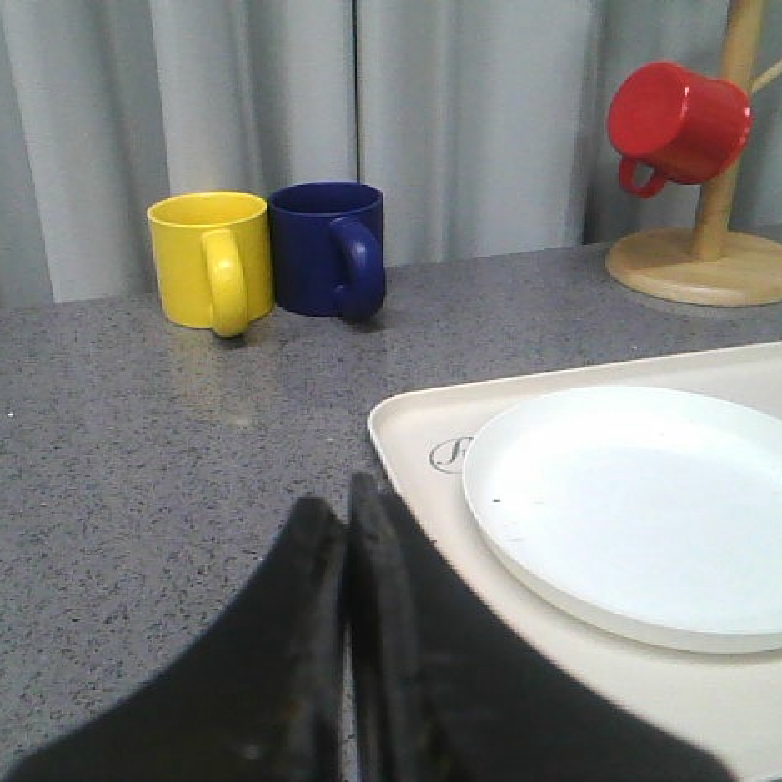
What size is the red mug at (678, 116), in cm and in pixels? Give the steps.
Actual size ≈ 8.5 cm
Edges: (667, 61), (693, 182)
Apparent size = √((693 - 667)² + (182 - 61)²) = 124 px
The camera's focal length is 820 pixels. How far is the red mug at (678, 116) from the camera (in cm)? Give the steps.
Depth = focal length · actual size / apparent size = 820 · 8.5 / 124 = 56.2 cm
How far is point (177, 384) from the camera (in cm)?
53.6
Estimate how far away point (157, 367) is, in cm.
55.9
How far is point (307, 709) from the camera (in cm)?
6.9
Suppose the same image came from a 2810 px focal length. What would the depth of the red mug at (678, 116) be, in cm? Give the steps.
Depth = focal length · actual size / apparent size = 2810 · 8.5 / 124 = 192.6 cm
